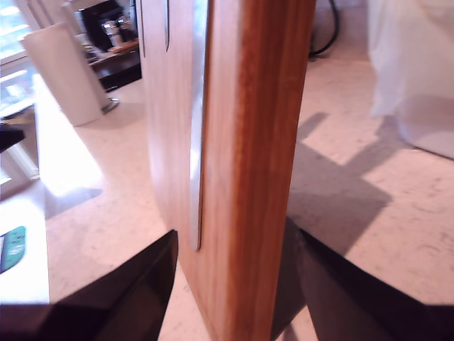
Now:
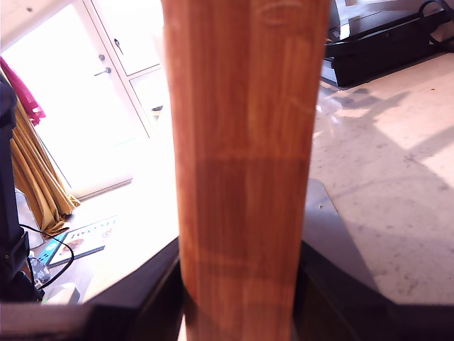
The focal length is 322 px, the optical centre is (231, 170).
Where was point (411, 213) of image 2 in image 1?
[304, 177]
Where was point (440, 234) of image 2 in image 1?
[324, 186]
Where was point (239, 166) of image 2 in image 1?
[271, 152]
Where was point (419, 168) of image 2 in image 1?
[301, 146]
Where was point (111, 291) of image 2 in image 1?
on the gripper
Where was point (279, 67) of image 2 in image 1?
[289, 106]
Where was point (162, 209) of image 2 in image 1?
[98, 215]
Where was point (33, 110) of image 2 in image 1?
out of view
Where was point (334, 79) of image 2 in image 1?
hidden
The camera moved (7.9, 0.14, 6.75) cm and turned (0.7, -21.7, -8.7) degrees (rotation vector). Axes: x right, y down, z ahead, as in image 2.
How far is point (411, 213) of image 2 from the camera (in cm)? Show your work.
Match in image 1: (304, 177)
Lens distortion: small
Corrected for the turn = (304, 177) rotated by (-0.7, 21.7, 8.7) degrees = (449, 206)
Shift in x = 449 - 411 = 38 px
Pixels from centre = 449 - 231 = 218 px
Depth = (focal length * move right - pixels from centre * move ahead) / shift = (322 * 7.9 - 218 * 6.75) / 38 = (2543.8 - 1471.5) / 38 = 1072.3 / 38 = 28.2 cm
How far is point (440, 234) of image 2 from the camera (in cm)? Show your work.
Match in image 1: (324, 186)
Lens distortion: small
Corrected for the turn = (324, 186) rotated by (-0.7, 21.7, 8.7) degrees = (475, 221)
Shift in x = 475 - 440 = 35 px
Pixels from centre = 475 - 231 = 244 px
Depth = (focal length * move right - pixels from centre * move ahead) / shift = (322 * 7.9 - 244 * 6.75) / 35 = (2543.8 - 1647) / 35 = 896.8 / 35 = 25.6 cm
